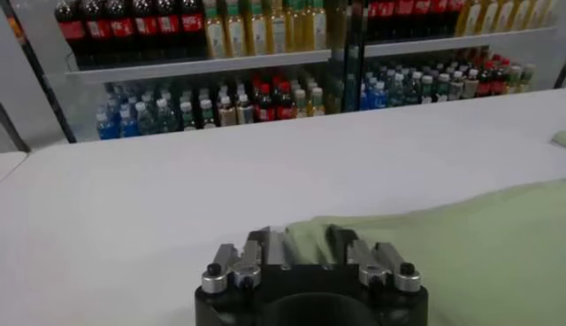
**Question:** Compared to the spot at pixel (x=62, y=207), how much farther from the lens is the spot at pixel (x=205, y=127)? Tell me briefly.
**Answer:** 84.1 centimetres behind.

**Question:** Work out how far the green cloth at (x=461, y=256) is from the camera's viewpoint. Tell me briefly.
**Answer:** The depth is 22.0 centimetres.

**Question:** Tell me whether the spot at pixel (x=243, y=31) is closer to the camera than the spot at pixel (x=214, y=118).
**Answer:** yes

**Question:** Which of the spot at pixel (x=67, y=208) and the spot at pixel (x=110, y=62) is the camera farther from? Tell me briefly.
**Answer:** The spot at pixel (x=110, y=62) sits farther back.

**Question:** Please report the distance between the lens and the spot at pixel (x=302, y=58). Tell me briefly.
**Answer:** 105.1 centimetres, roughly.

